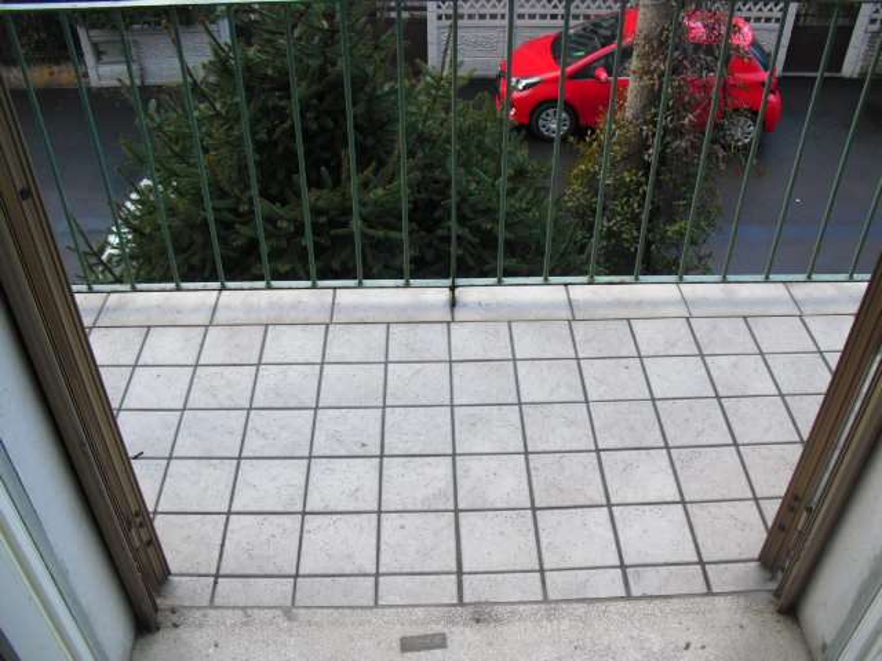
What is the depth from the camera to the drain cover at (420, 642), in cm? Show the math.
Edge pixels: (399, 645), (447, 640)
Physical span across the view ~ 9.5 cm
Span in the image = sqrt((447 - 399)**2 + (645 - 640)**2) = 48 px
Focal length ~ 920 px
Depth = focal length * physical span / span in the image = 920 * 9.5 / 48 = 182.1 cm
